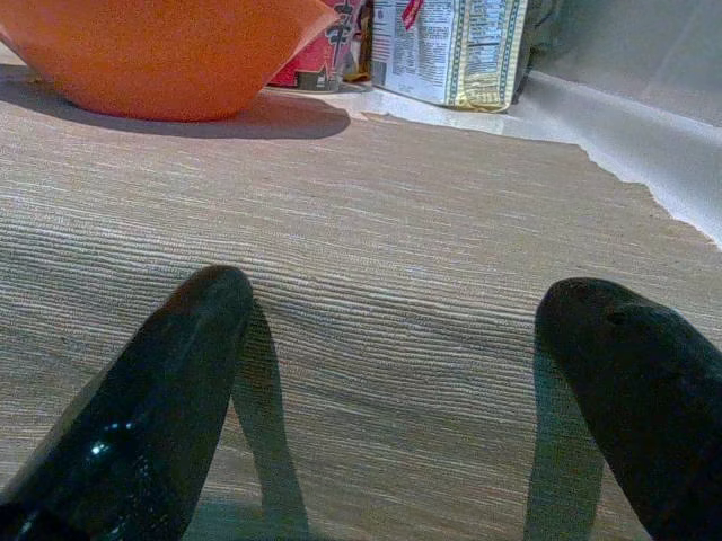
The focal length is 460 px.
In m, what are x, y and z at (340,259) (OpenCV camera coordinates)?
(-0.005, -0.002, 0.110)

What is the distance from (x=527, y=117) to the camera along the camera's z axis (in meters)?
0.411

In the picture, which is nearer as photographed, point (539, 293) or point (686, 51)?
point (539, 293)

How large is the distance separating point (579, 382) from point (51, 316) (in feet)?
0.388

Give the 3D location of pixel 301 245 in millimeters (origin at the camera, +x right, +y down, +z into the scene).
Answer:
(-15, -5, 114)

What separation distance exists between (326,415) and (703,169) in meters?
0.196

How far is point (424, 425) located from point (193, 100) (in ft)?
0.546

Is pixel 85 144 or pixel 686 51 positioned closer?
pixel 85 144

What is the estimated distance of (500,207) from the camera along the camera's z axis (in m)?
0.161

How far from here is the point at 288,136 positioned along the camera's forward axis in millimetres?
216

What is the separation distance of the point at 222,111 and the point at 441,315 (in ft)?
0.542

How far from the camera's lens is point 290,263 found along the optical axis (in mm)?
106

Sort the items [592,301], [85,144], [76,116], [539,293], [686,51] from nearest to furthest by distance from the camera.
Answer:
[592,301] < [539,293] < [85,144] < [76,116] < [686,51]

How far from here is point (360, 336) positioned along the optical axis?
0.324 feet

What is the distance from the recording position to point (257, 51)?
0.608ft

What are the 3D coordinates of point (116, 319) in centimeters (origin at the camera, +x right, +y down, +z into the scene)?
(-5.7, 1.2, 10.7)

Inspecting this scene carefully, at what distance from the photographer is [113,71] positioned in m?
0.176

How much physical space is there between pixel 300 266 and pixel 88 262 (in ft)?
0.157

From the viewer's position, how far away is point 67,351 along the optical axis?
0.114m

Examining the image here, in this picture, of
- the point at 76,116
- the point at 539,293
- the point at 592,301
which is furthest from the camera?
the point at 76,116

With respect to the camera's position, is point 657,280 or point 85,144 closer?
point 657,280

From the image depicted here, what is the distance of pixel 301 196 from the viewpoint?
145 millimetres

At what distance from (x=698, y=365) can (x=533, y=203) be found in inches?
4.66
